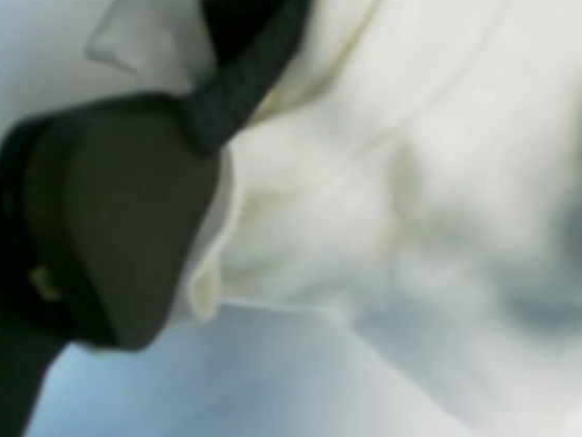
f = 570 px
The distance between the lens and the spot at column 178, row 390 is 260 mm.
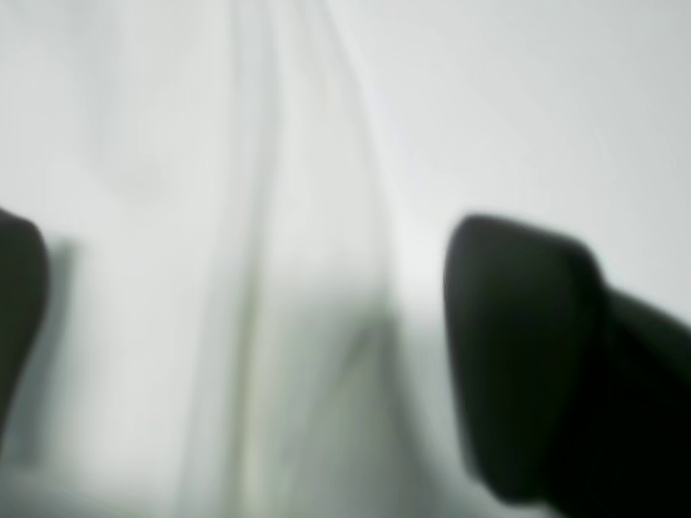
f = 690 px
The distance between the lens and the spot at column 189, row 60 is 152 mm.
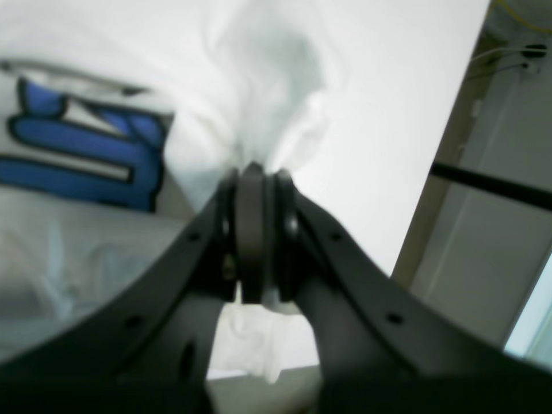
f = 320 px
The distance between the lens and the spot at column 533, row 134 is 1127 mm.
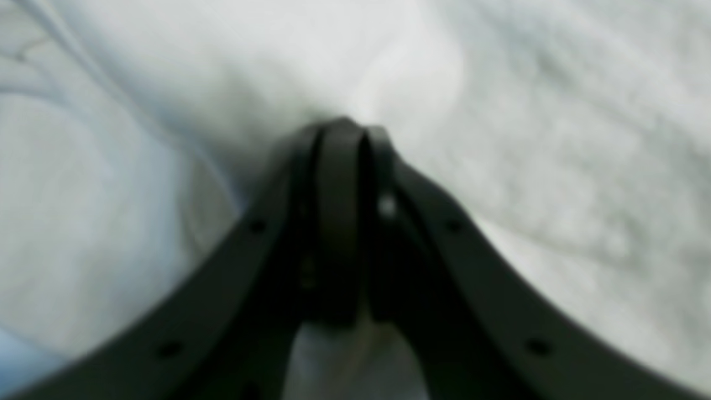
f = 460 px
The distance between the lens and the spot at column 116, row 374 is 55 mm.
